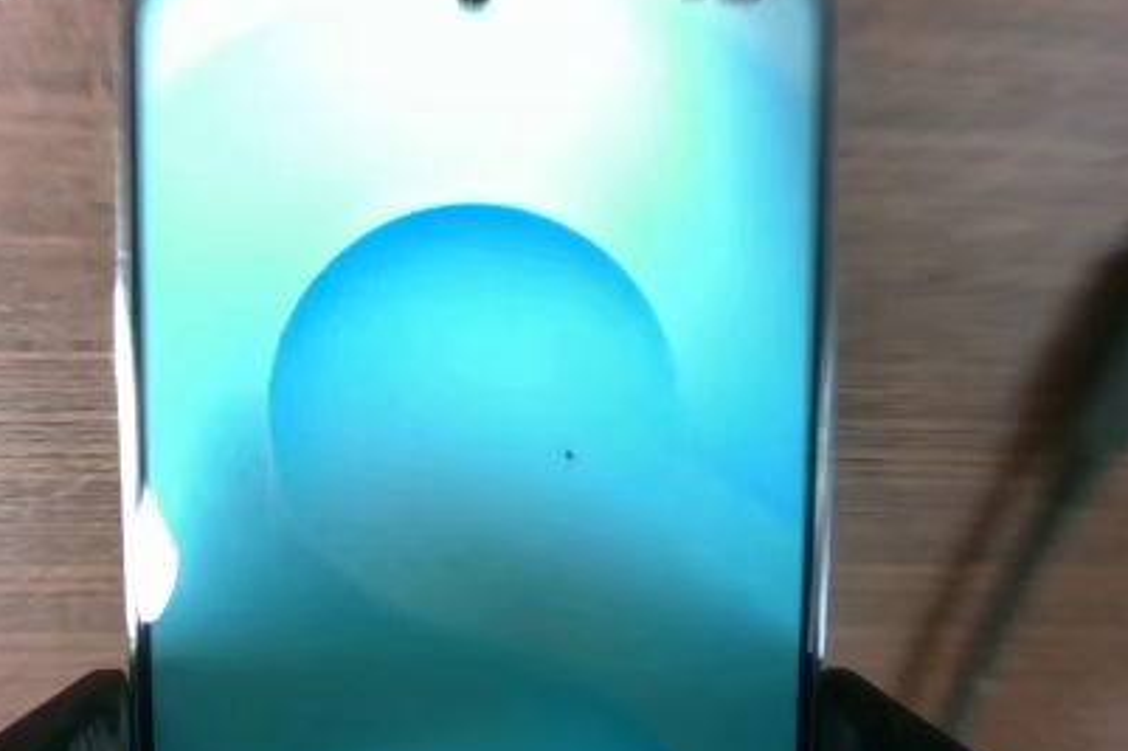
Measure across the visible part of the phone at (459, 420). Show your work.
Actual size ≈ 6.8 cm
Edge pixels: (125, 420), (828, 420)
Apparent size = 828 - 125 = 703 px
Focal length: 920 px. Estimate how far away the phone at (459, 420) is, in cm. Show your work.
Distance from the camera = focal length · actual size / apparent size = 920 · 6.8 / 703 = 8.9 cm
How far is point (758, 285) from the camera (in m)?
0.085
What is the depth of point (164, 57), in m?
0.080
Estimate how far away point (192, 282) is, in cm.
8.3
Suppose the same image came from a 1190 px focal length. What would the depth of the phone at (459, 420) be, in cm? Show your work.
Distance from the camera = focal length · actual size / apparent size = 1190 · 6.8 / 703 = 11.5 cm
